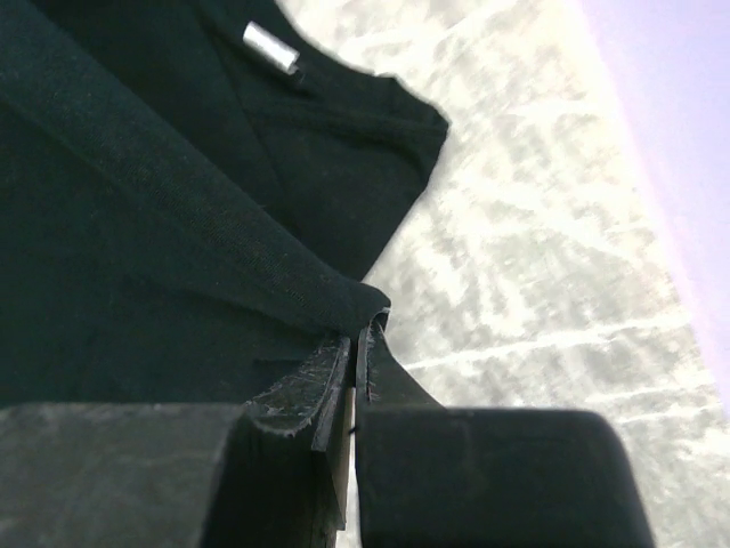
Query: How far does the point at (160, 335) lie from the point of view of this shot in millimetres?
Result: 226 mm.
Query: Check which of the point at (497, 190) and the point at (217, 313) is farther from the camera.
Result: The point at (497, 190).
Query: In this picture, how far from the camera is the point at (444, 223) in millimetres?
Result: 277 mm.
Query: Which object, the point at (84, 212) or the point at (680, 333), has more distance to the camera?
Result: The point at (680, 333).
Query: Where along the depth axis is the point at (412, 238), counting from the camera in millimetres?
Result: 274 mm.
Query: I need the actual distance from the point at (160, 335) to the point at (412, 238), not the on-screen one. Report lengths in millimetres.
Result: 149 mm.
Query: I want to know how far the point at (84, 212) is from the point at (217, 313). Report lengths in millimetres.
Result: 80 mm.
